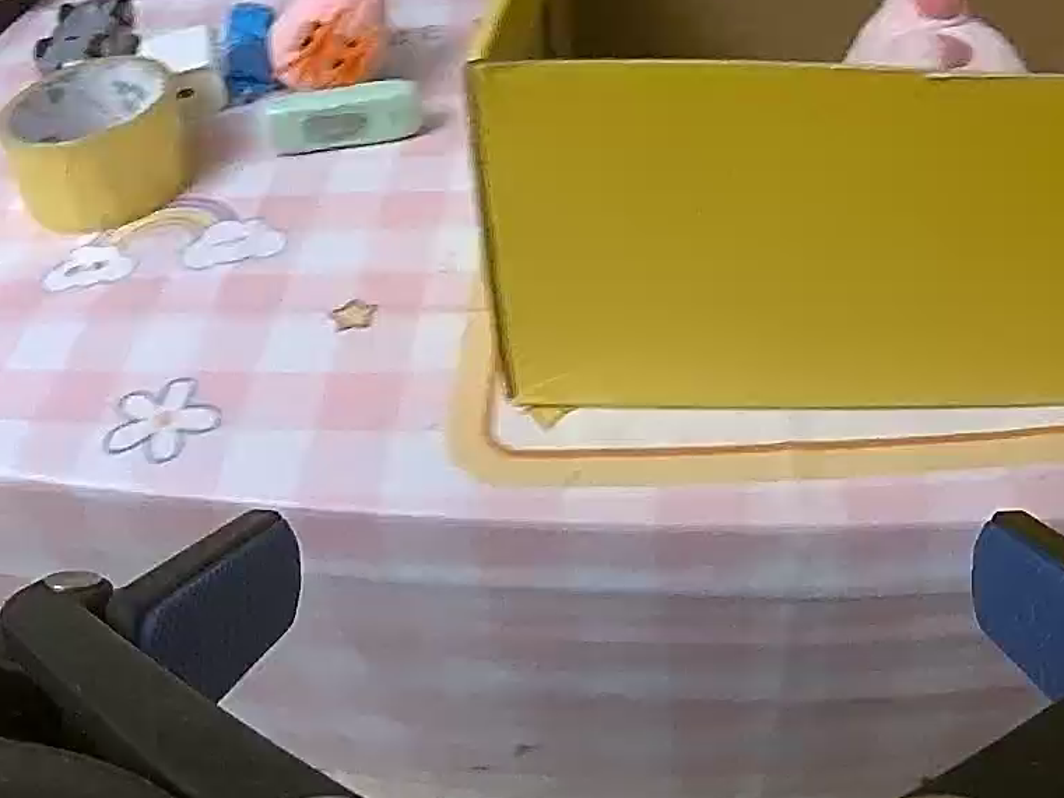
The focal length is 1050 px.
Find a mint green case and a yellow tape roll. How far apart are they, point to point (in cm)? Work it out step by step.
Mint green case: at (334, 116), depth ≈ 44.5 cm
Yellow tape roll: at (94, 144), depth ≈ 39.2 cm
Gap across the image ≈ 9.4 cm
Depth gap = 44.5 - 39.2 = 5.3 cm
Straight-line distance = √(gap across the image² + depth gap²) = √(9.4² + 5.3²) = 10.8 cm
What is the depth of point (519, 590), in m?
0.310
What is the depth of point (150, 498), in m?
0.300
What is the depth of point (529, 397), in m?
0.328
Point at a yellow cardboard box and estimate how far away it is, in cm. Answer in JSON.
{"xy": [880, 239], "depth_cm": 28.1}
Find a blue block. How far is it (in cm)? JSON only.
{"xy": [243, 51], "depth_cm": 47.6}
